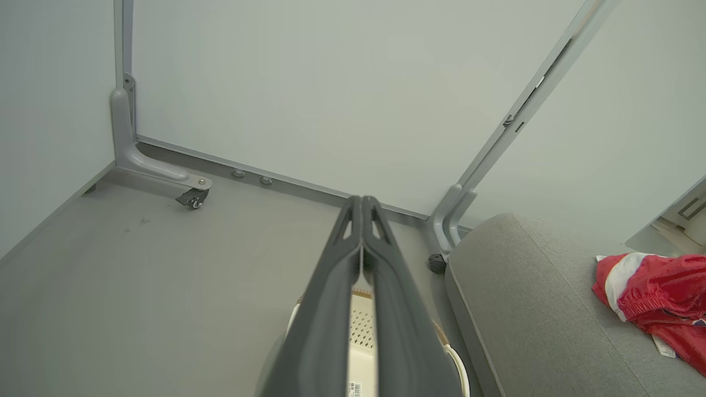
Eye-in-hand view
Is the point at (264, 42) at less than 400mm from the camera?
no
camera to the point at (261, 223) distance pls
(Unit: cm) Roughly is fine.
around 74cm
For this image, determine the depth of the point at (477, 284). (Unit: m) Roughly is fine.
around 0.63m
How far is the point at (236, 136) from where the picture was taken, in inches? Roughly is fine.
around 29in
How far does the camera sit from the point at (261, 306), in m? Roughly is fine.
around 0.56m
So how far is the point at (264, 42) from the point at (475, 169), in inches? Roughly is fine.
around 28in
